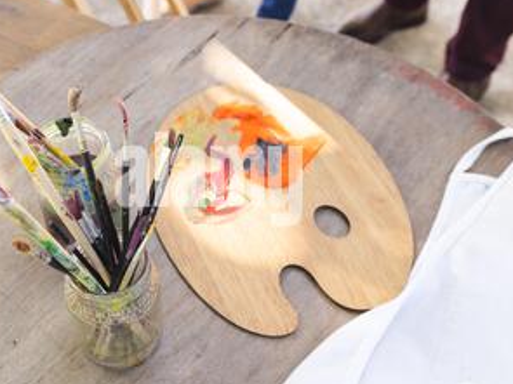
<question>Could you work out the distance between the wooden artist palette at (279,211) and the white cloth at (466,324)? (in cm) Answer in a sentence.</question>
<answer>The distance is about 29cm.</answer>
<question>What is the depth value of the wooden artist palette? (in cm) Answer in a sentence.</question>
<answer>That's 145cm.</answer>
<question>Compare the depth of the brown boot at (381,21) and the glass jar at (119,318); which is closer to the camera? Answer in a sentence.</question>
<answer>That would be the glass jar.</answer>
